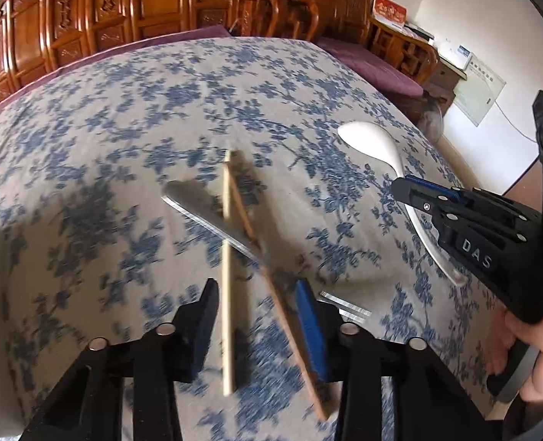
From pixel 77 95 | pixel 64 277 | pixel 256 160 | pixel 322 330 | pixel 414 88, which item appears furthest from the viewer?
pixel 414 88

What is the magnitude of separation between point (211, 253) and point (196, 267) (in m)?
0.01

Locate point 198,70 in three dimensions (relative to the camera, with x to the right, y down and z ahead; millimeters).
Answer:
(-110, -238, 304)

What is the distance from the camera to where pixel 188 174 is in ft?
0.62

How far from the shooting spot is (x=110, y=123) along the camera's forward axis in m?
0.21

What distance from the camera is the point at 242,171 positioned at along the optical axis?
0.20 meters

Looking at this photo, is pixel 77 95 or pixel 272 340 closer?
pixel 272 340

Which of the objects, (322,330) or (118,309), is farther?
(118,309)

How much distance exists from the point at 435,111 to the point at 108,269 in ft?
5.77

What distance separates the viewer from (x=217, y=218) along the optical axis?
0.547 ft

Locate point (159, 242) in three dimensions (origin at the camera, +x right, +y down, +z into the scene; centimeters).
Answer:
(-8.0, 1.5, 15.5)

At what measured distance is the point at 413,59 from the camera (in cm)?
82.2

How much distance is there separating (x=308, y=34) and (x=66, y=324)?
83.5 centimetres

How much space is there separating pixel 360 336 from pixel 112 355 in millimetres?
87

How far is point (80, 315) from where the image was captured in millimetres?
113

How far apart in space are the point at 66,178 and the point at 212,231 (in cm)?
16.9

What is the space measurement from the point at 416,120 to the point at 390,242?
1.14 metres

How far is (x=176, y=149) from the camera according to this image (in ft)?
0.67

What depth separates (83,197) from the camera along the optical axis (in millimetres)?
160

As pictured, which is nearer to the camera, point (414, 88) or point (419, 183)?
point (419, 183)

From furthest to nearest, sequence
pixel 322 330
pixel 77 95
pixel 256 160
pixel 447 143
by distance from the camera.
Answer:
1. pixel 447 143
2. pixel 77 95
3. pixel 256 160
4. pixel 322 330

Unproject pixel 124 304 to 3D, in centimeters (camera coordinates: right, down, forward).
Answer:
(-9.7, 5.5, 12.7)

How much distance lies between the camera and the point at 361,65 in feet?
2.28
